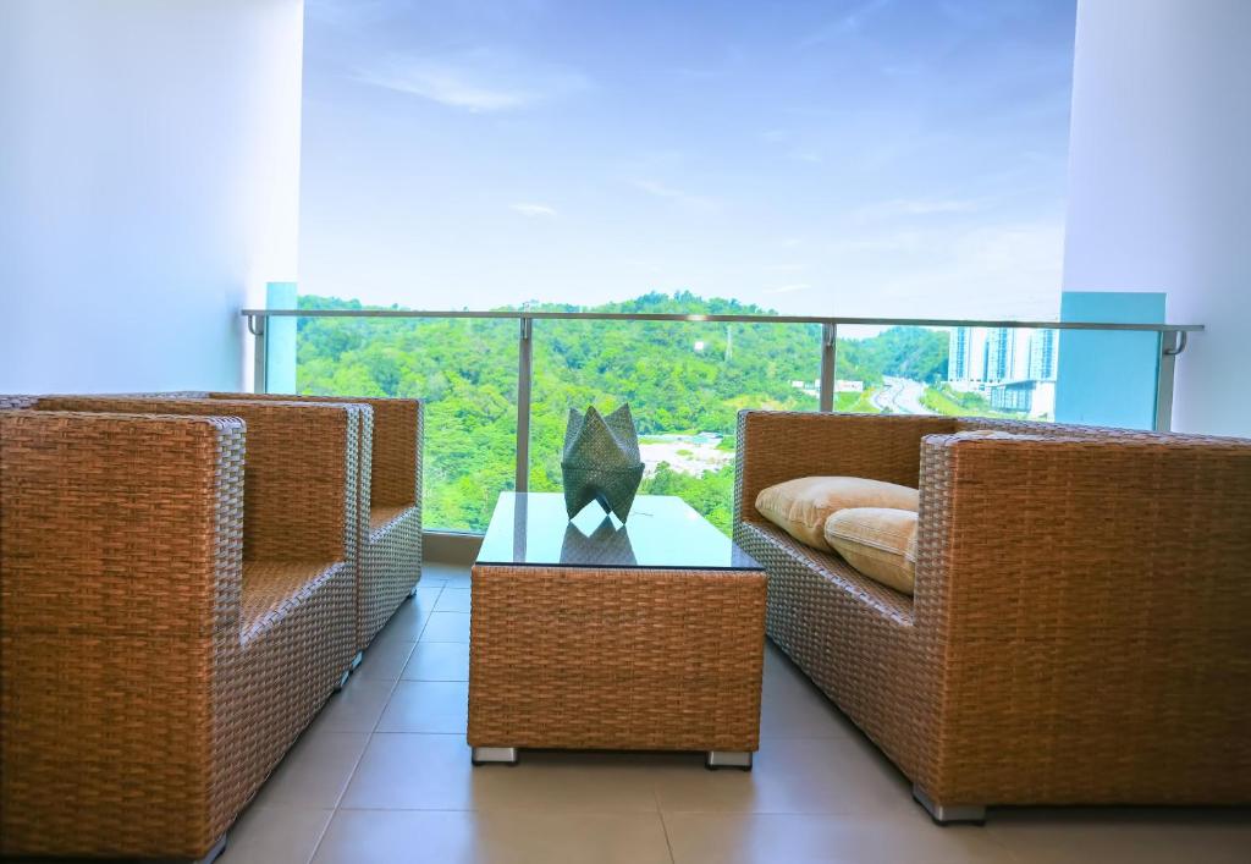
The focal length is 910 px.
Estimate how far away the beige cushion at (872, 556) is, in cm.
230.5
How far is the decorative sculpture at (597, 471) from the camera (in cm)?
266.6
